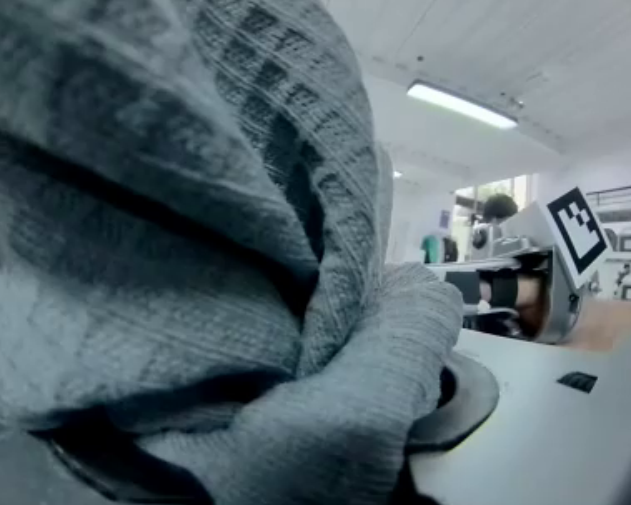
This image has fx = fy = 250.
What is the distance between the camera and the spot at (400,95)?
about 2.455m

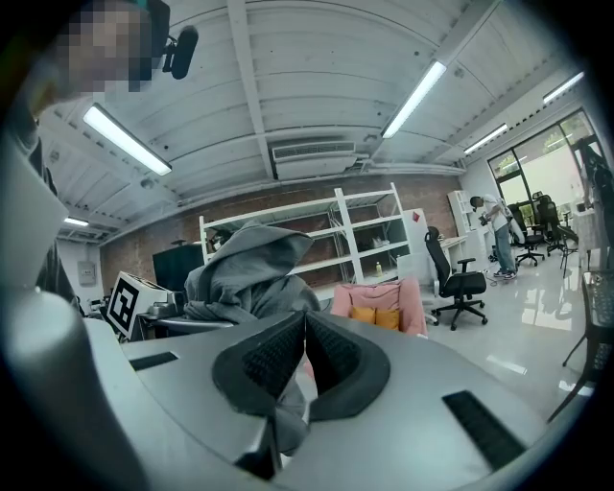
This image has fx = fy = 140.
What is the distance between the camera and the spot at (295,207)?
about 1.909m

